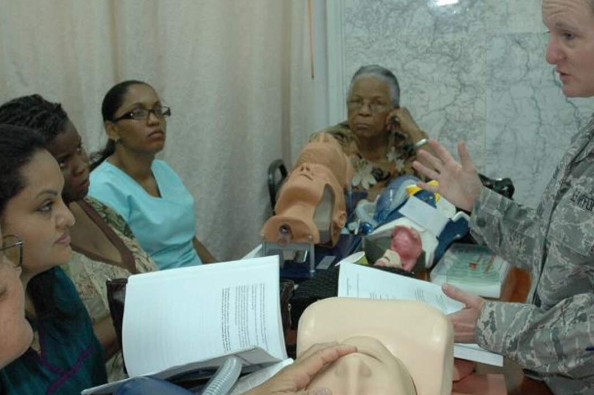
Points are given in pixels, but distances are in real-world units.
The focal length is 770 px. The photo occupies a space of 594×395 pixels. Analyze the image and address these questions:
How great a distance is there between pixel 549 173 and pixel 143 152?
2.20m

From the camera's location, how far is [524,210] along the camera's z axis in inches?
78.8

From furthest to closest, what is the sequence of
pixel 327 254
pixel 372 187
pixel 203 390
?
pixel 372 187, pixel 327 254, pixel 203 390

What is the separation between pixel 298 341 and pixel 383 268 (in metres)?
0.70

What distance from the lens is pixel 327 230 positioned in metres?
2.74

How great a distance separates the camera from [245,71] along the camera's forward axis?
422 centimetres

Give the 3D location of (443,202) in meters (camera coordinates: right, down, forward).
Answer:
(0.50, 0.02, 2.64)

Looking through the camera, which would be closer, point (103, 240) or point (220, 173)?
point (103, 240)

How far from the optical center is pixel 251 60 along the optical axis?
418 centimetres

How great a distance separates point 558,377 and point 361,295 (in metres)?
0.49

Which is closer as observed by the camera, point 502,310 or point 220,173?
point 502,310

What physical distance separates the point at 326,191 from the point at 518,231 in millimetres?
935

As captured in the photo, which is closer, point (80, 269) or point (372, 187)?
point (80, 269)

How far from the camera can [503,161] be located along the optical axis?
13.4 ft

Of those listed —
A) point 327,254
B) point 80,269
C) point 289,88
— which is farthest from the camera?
point 289,88

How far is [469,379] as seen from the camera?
166 cm

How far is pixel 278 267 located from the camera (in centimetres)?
172

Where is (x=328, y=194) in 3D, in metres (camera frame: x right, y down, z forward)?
(0.11, -0.01, 2.79)

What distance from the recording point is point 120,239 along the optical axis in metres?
2.39

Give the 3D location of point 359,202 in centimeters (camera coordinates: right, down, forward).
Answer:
(26, 2, 331)

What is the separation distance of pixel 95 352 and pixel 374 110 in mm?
2339

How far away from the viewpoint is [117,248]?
2359mm

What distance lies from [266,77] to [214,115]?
34 centimetres
